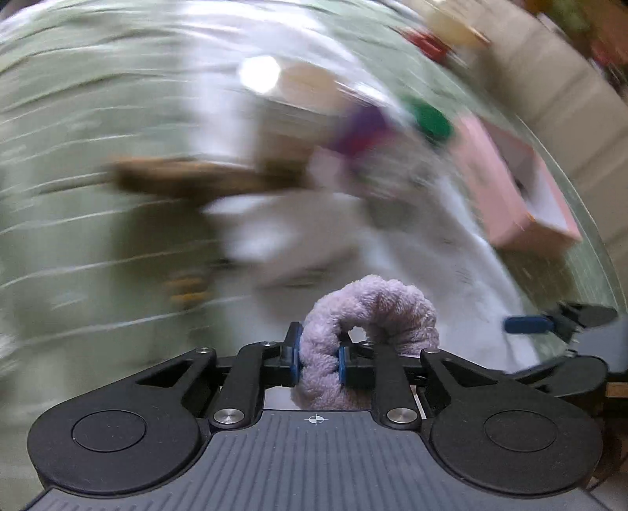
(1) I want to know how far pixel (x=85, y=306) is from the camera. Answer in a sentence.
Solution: The z-distance from the camera to pixel (x=85, y=306) is 157 millimetres.
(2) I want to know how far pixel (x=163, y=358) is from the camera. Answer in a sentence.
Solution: The z-distance from the camera to pixel (x=163, y=358) is 167 millimetres.
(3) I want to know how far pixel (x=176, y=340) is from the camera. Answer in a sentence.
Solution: The z-distance from the camera to pixel (x=176, y=340) is 175 millimetres.
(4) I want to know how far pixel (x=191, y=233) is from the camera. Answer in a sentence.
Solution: The z-distance from the camera to pixel (x=191, y=233) is 212 millimetres.
